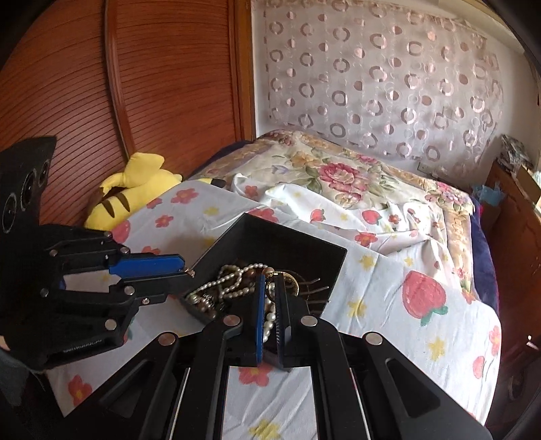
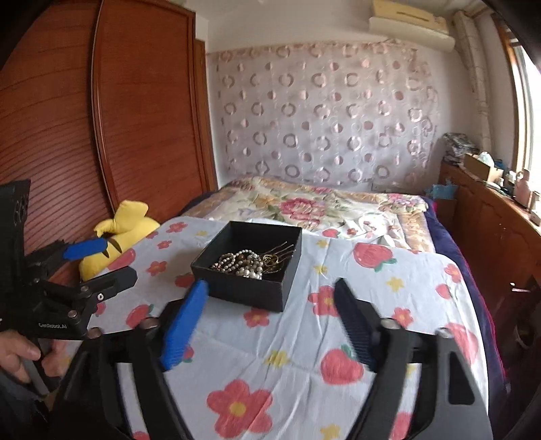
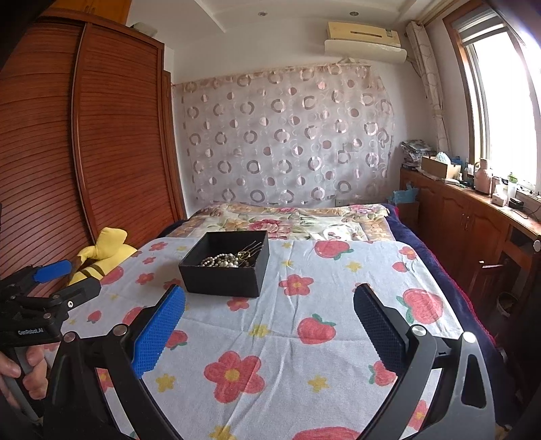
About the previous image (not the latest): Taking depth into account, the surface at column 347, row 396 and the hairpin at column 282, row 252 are 20.3 centimeters apart.
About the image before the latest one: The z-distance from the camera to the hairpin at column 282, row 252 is 28.5 centimeters.
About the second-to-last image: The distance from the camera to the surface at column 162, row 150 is 97.4 centimeters.
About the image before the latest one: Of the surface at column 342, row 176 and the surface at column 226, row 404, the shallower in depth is the surface at column 226, row 404.
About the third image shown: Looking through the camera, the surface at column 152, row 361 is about 6.3 centimeters away.
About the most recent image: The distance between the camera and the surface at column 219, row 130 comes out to 202.4 centimeters.
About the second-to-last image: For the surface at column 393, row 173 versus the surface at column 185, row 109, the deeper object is the surface at column 393, row 173.
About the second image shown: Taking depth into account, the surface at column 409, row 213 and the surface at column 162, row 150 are 142.1 centimeters apart.
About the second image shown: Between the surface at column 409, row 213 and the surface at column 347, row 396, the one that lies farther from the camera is the surface at column 409, row 213.
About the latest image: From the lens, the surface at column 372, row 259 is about 36.9 centimeters away.
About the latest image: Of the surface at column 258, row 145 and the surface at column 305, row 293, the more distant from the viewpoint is the surface at column 258, row 145.
